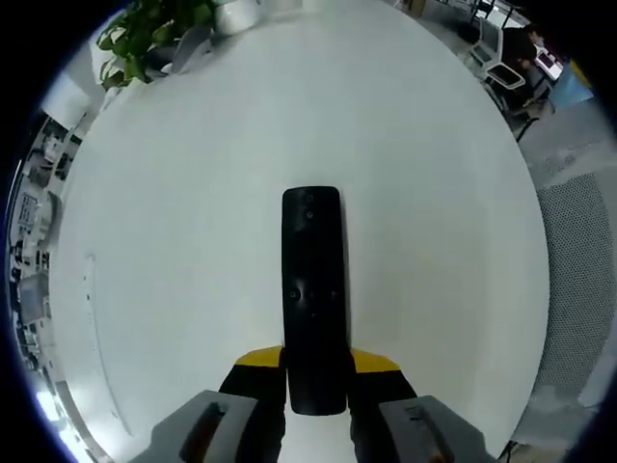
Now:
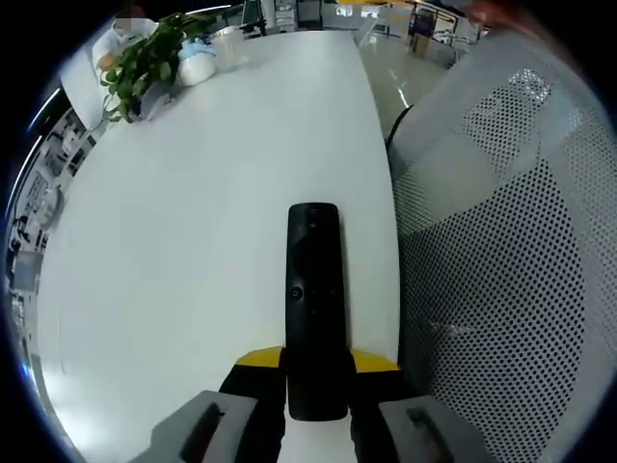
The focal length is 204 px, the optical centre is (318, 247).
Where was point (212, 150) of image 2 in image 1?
[384, 109]
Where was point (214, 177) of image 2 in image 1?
[418, 146]
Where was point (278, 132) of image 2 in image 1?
[446, 108]
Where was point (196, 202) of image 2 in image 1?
[415, 177]
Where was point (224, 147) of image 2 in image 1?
[398, 108]
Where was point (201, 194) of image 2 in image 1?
[417, 167]
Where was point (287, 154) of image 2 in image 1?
[473, 139]
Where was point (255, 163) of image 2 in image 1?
[453, 141]
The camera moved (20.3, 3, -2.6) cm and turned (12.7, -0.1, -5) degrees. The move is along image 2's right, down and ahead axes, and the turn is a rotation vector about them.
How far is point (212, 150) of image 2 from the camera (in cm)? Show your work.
Same point in image 1: (384, 109)
Lens distortion: too large to triangulate
Depth ≈ 20.5 cm
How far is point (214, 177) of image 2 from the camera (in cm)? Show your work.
Same point in image 1: (418, 146)
Lens distortion: too large to triangulate
Depth ≈ 18.7 cm
